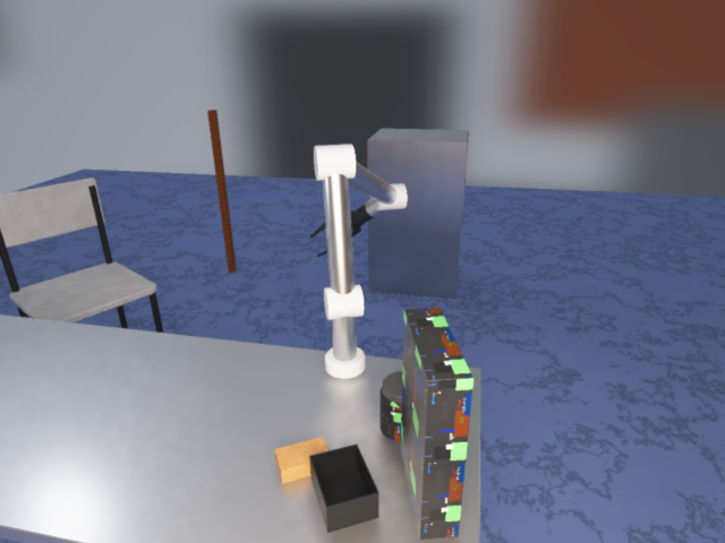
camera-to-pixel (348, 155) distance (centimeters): 97.4
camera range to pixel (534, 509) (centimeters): 162.0
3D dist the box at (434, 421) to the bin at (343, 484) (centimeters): 26.7
